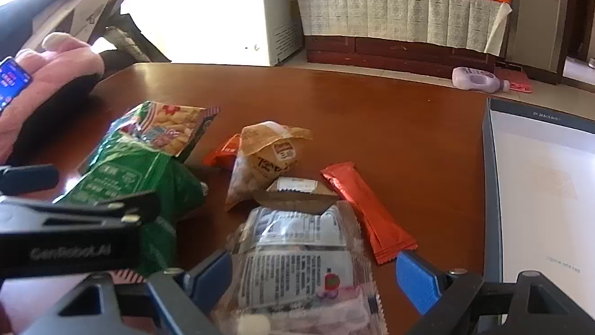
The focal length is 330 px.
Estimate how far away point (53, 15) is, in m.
0.707
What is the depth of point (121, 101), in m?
0.528
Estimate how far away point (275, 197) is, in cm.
24.3
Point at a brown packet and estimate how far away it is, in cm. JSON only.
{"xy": [270, 147], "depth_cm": 25.0}
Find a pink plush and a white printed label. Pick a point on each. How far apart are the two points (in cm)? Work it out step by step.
Pink plush: at (68, 58), depth ≈ 45.5 cm
White printed label: at (275, 277), depth ≈ 19.5 cm
Gap in the image plane ≈ 51.0 cm
Depth gap = 45.5 − 19.5 = 26.0 cm
Distance = √(gap in the image plane² + depth gap²) = √(51.0² + 26.0²) = 57.2 cm
